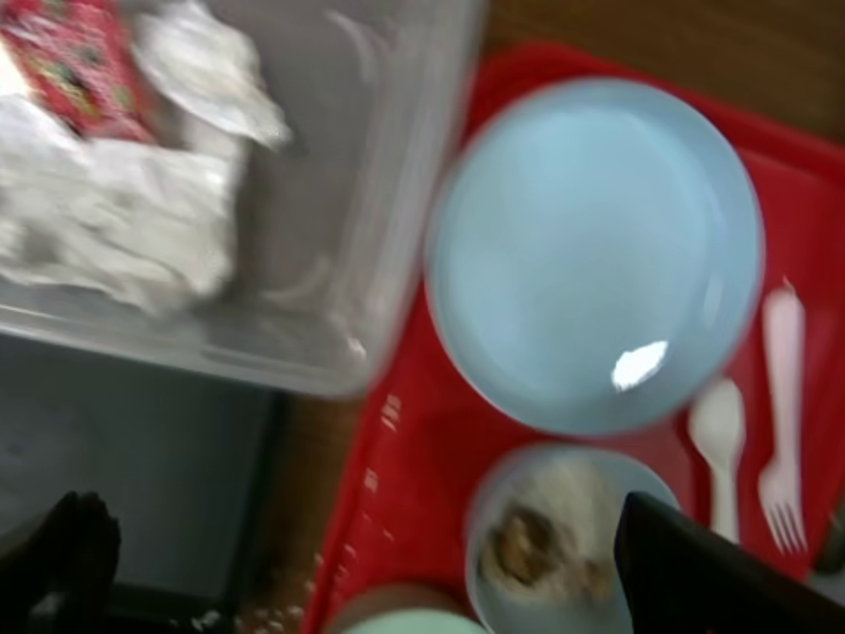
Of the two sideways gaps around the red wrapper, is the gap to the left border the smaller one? yes
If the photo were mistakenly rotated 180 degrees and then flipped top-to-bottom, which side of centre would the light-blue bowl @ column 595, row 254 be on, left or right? left
